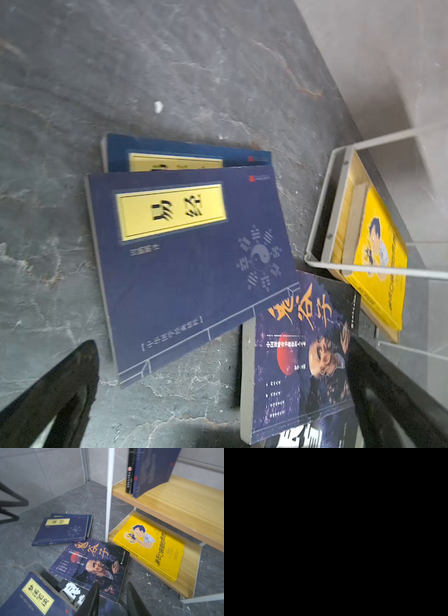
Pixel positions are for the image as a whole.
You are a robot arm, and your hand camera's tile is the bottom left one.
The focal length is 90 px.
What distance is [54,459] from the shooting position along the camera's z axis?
0.52 metres

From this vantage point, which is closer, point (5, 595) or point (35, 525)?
point (5, 595)

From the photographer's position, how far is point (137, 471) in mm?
158

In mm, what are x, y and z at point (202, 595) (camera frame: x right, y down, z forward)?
(274, 178, 278)

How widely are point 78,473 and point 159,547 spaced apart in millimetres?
682

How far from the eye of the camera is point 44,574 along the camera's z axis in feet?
0.95

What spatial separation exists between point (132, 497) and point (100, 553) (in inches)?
7.76

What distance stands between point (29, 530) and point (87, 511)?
24.8 cm

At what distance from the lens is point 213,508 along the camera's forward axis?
0.18 m

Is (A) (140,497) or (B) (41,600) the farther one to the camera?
(B) (41,600)

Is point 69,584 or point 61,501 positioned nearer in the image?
point 69,584

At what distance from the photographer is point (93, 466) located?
0.65 meters

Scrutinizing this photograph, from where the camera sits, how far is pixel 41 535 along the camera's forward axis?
354 mm

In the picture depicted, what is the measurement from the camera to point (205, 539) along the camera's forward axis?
0.465ft

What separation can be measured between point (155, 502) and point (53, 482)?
622mm

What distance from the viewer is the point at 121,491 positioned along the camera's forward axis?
203 mm

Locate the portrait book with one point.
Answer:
(92, 562)

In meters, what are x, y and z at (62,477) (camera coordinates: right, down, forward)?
(-0.311, -0.318, 0.599)
